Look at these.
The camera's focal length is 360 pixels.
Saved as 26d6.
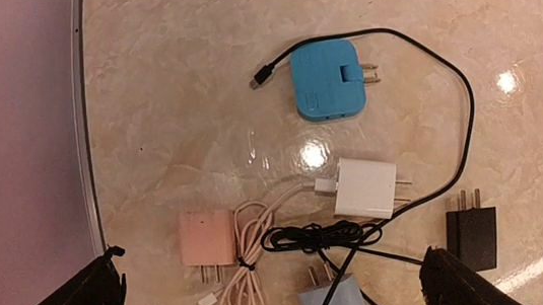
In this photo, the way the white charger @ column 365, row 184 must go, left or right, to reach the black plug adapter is right.
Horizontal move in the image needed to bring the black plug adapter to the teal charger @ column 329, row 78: left.
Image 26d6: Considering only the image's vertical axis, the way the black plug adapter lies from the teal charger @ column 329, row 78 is down.
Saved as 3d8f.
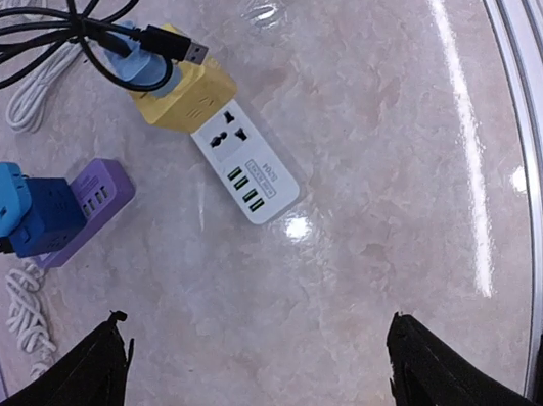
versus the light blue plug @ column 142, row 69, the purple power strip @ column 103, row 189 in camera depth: farther
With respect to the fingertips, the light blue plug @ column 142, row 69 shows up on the left side of the frame.
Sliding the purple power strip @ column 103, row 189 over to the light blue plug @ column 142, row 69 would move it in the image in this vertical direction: up.
